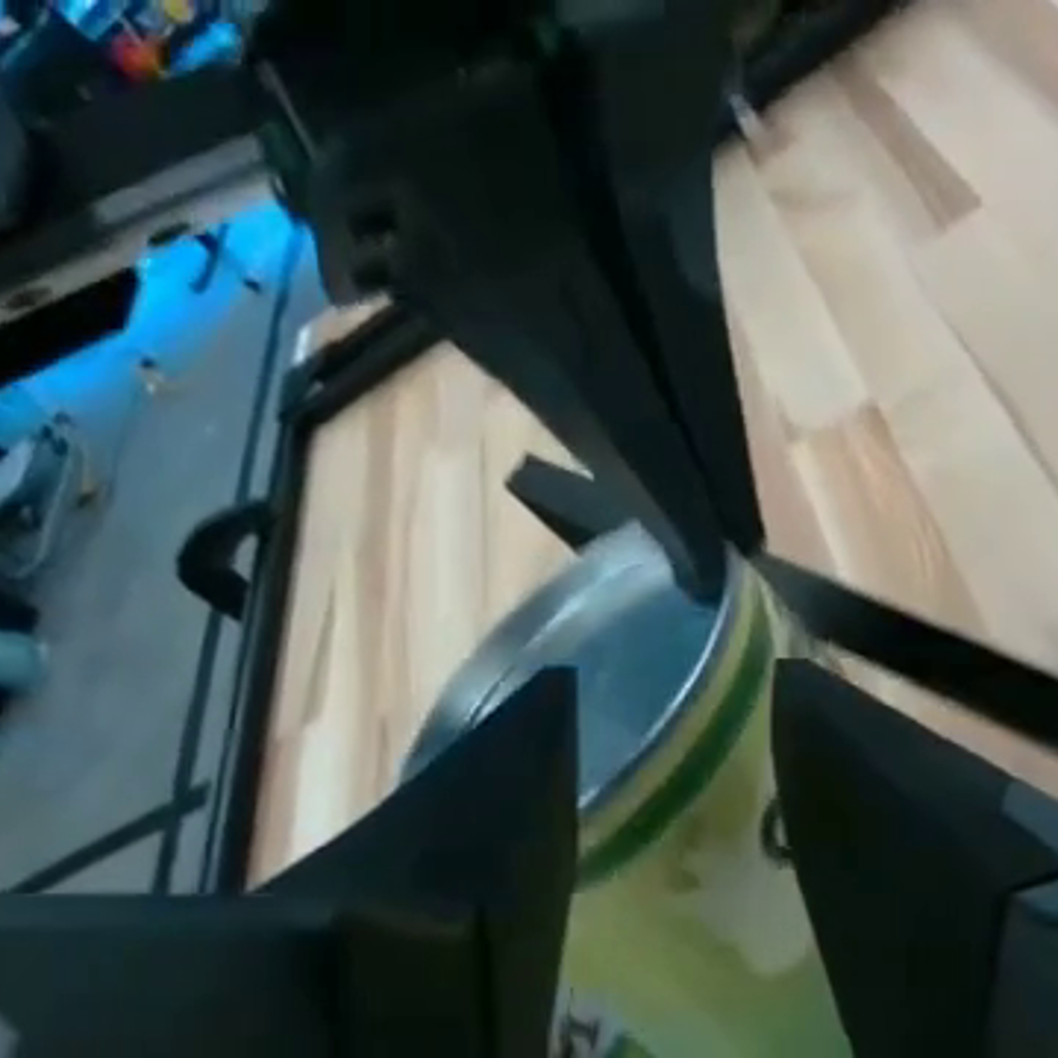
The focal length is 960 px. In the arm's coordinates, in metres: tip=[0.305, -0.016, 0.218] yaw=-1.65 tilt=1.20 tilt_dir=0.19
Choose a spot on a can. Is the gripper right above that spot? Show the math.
Can: pixel (692, 950)
Spot straight below the gripper: (724, 757)
Error right in the image ≈ -0.016 m
Error up in the image ≈ -0.014 m
Image right, in the arm's axes = (cos(yaw), sin(yaw)) = (cos(-1.65), sin(-1.65)) = (-0.079, -0.997)
Image up, in the arm's axes = (-sin(yaw), cos(yaw)) = (0.997, -0.079)
Move = error right × image right + error up × image up = -0.016 × (-0.079, -0.997) + (-0.014) × (0.997, -0.079) = (-0.013, 0.017) m
Goal = tip + move = (0.305, -0.016) + (-0.013, 0.017) = (0.292, 0.001) m
Length of the move = √((-0.013)² + 0.017²) = 0.021 m
Lined up (within 0.02 m)? 0.021 ≥ 0.02, so no
